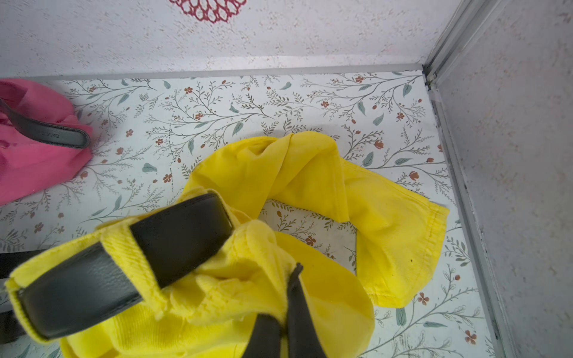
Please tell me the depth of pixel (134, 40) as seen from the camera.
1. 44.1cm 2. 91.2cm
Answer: 1
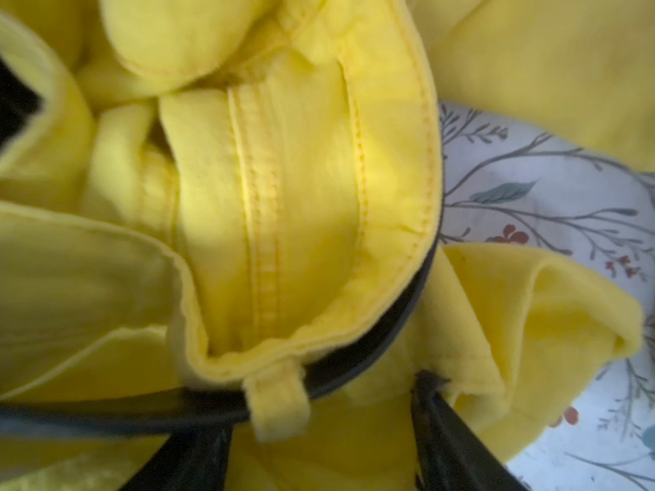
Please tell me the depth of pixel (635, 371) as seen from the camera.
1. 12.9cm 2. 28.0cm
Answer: 1
